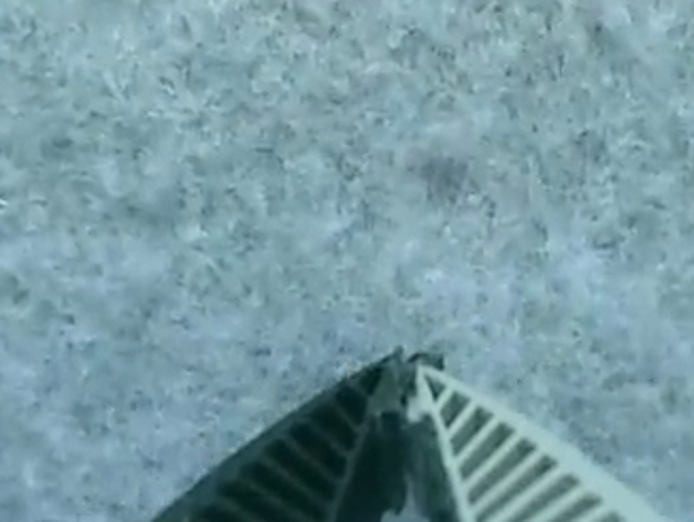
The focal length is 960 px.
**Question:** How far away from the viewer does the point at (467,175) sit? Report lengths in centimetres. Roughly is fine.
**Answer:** Around 14 cm.

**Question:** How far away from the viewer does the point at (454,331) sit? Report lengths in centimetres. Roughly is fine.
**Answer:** Around 14 cm.

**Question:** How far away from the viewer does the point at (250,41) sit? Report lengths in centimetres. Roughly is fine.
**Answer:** Around 14 cm.

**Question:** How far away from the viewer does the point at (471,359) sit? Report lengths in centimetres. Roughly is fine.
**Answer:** Around 14 cm.

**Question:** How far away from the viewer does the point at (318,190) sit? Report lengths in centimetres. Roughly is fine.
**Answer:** Around 14 cm.

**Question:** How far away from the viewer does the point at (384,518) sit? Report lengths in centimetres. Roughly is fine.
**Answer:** Around 13 cm.

